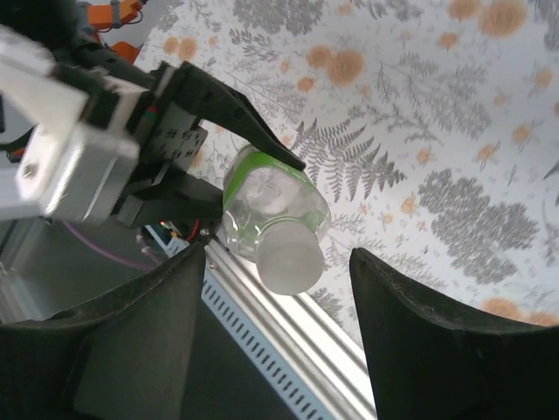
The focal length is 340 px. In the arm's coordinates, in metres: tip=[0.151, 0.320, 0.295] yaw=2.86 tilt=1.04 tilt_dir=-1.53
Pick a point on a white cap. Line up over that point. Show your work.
White cap: at (288, 261)
Where the gripper would land: (288, 252)
Offset right in the picture ≈ -0.001 m
Offset up in the picture ≈ -0.004 m
Picture right, in the arm's axes = (cos(yaw), sin(yaw)) = (cos(2.86), sin(2.86)) = (-0.961, 0.278)
Picture up, in the arm's axes = (-sin(yaw), cos(yaw)) = (-0.278, -0.961)
Move = offset right × picture right + offset up × picture up = -0.001 × (-0.961, 0.278) + (-0.004) × (-0.278, -0.961) = (0.002, 0.004) m
Goal = tip + move = (0.151, 0.320) + (0.002, 0.004) = (0.153, 0.324) m
Distance to move = √(0.002² + 0.004²) = 0.004 m
Lined up to begin with (within 0.02 m)? 0.004 < 0.02, so yes
